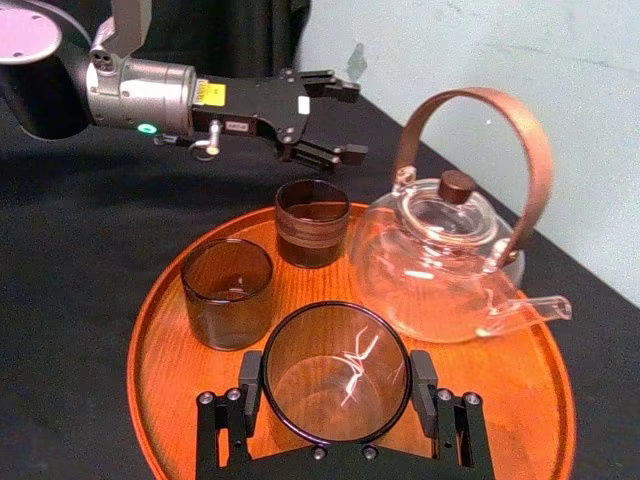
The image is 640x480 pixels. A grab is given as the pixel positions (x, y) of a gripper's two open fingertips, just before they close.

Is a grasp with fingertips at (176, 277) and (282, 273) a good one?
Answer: Yes

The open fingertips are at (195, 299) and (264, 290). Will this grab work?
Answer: No

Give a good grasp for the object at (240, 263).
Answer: [[170, 301], [286, 288]]

